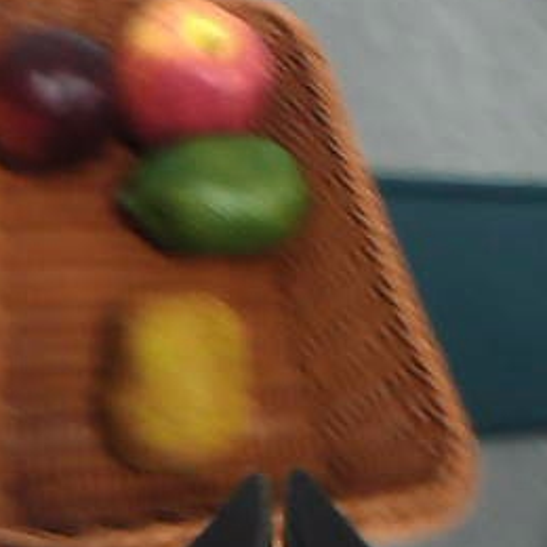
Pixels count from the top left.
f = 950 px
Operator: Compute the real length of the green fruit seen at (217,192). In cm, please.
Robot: Around 8.2 centimeters.
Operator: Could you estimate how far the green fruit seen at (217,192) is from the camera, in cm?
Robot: Around 40.2 centimeters.
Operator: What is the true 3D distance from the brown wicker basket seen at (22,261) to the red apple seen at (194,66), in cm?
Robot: Around 11.3 centimeters.
